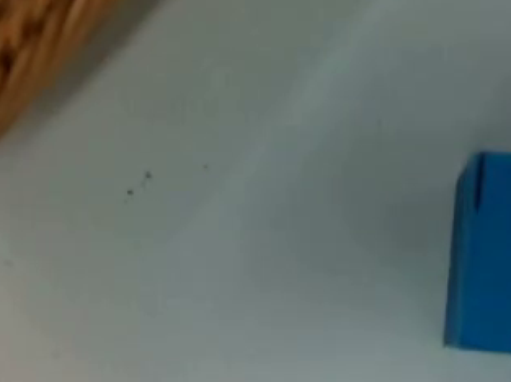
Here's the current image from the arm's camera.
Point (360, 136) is 0 inches above the table.
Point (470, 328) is 2 inches above the table.
